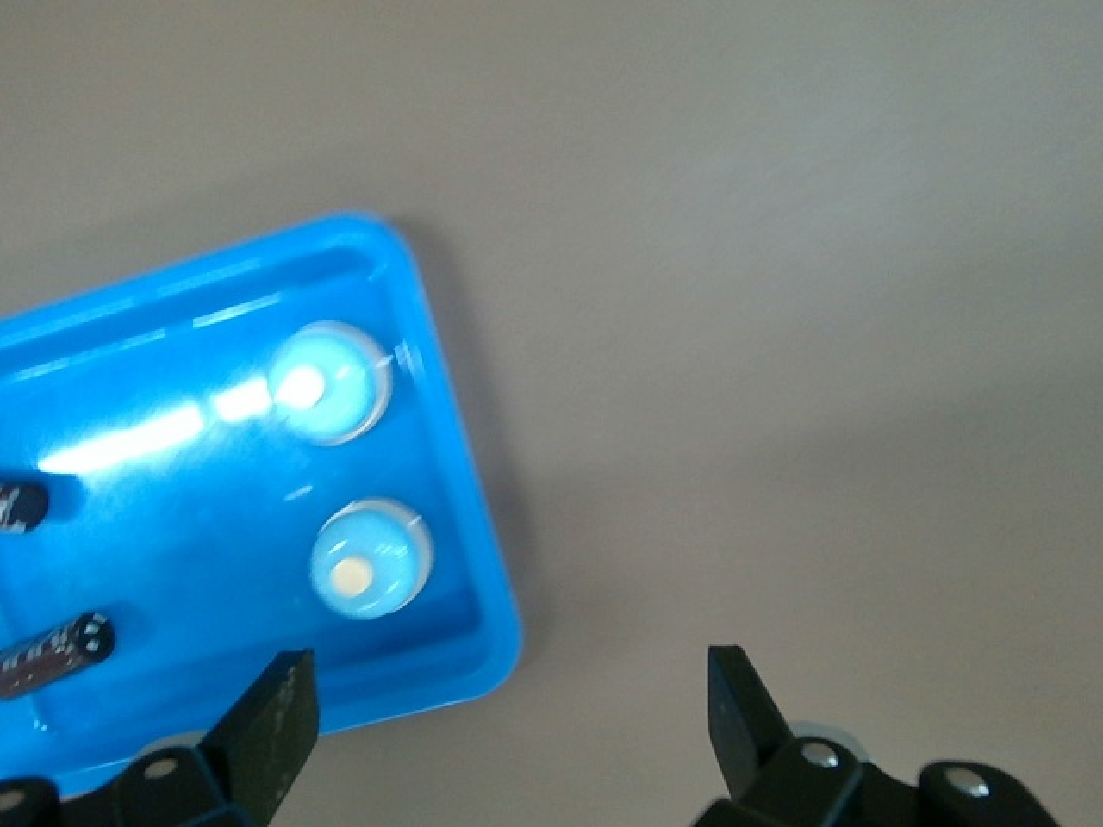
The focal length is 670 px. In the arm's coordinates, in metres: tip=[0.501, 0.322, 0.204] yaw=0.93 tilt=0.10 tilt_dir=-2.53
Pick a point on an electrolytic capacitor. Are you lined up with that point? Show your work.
Electrolytic capacitor: at (78, 645)
Going straight down, the gripper lands at: (566, 492)
Gap right in the image: about -0.271 m
Gap up in the image: about -0.083 m
Image right, in the arm's axes = (cos(yaw), sin(yaw)) = (cos(0.93), sin(0.93)) = (0.598, 0.802)
Image up, in the arm's axes = (-sin(yaw), cos(yaw)) = (-0.802, 0.598)
Move = gap right * image right + gap up * image up = -0.271 * (0.598, 0.802) + (-0.083) * (-0.802, 0.598) = (-0.095, -0.267) m
Target = tip + move = (0.501, 0.322) + (-0.095, -0.267) = (0.406, 0.055) m
Distance to move = sqrt((-0.095)^2 + (-0.267)^2) = 0.283 m
Lined up (within 0.02 m)? 0.283 >= 0.02, so no
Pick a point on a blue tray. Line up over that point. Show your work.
Blue tray: at (193, 503)
Going straight down, the gripper lands at: (566, 492)
Gap right in the image: about -0.215 m
Gap up in the image: about -0.008 m
Image right, in the arm's axes = (cos(yaw), sin(yaw)) = (cos(0.93), sin(0.93)) = (0.598, 0.802)
Image up, in the arm's axes = (-sin(yaw), cos(yaw)) = (-0.802, 0.598)
Move = gap right * image right + gap up * image up = -0.215 * (0.598, 0.802) + (-0.008) * (-0.802, 0.598) = (-0.122, -0.177) m
Target = tip + move = (0.501, 0.322) + (-0.122, -0.177) = (0.379, 0.145) m
Distance to move = sqrt((-0.122)^2 + (-0.177)^2) = 0.215 m
Lined up before the move (within 0.02 m)? 0.215 >= 0.02, so no
